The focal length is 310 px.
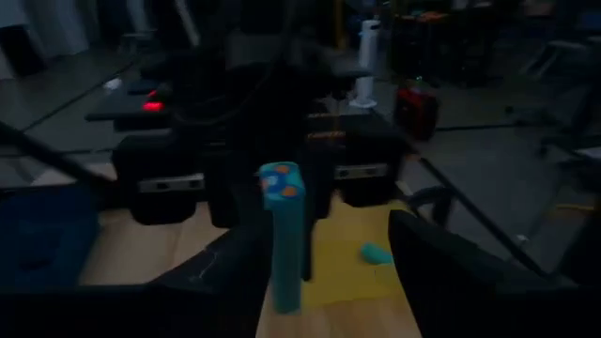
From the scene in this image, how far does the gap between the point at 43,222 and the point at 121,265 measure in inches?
7.57

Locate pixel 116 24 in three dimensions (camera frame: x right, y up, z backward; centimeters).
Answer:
(-265.2, 208.5, -430.2)

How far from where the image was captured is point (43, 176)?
2.082 ft

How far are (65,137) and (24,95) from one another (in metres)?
1.409

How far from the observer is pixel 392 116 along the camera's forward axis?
291.6 cm

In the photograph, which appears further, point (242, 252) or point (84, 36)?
point (84, 36)

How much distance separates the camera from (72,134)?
275.1 centimetres

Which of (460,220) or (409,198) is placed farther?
(460,220)

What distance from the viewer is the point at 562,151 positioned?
232.7 cm

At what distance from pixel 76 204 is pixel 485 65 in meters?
4.541

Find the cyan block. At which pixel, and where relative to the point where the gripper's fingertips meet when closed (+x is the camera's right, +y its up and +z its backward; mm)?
(282, 238), offset (-20, -11, -24)

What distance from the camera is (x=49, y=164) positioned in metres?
0.495

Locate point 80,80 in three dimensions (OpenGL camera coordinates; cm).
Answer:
(-289.0, 118.0, -391.7)

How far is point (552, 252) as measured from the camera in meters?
1.542

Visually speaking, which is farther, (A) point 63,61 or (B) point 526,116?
(A) point 63,61

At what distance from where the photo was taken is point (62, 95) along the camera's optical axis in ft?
11.269

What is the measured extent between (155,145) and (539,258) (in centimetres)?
188.9

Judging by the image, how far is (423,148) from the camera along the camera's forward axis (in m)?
2.549
